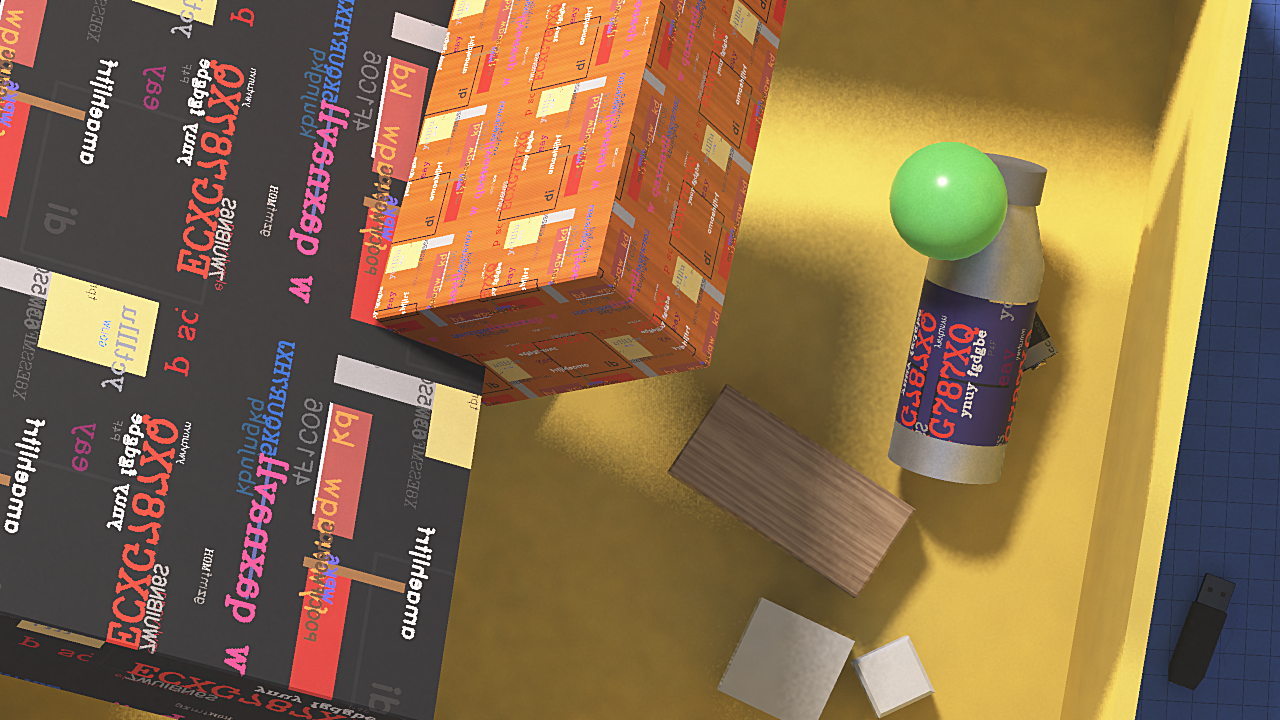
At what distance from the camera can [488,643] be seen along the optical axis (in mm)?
1536

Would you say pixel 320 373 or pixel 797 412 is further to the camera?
pixel 797 412

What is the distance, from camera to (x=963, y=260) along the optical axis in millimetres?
1481

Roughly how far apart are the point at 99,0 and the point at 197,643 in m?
0.229

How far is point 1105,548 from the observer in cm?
147.7

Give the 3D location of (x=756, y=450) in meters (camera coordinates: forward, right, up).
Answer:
(1.510, 0.044, -0.034)

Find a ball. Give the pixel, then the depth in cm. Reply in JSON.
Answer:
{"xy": [948, 201], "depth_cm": 144.4}

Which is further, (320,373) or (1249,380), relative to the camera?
(1249,380)

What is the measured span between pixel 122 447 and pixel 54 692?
0.271 m

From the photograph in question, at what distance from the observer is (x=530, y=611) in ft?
5.042

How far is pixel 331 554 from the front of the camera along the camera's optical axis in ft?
4.282

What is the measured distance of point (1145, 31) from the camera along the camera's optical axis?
154.9cm

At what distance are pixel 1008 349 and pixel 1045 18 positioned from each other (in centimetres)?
14.3

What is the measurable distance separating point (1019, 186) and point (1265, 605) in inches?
7.80

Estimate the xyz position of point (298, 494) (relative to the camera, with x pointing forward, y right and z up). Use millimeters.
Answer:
(1309, -112, -44)

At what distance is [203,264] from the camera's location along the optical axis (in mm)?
1327

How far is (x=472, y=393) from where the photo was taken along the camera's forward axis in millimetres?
1349

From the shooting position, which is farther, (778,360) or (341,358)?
(778,360)
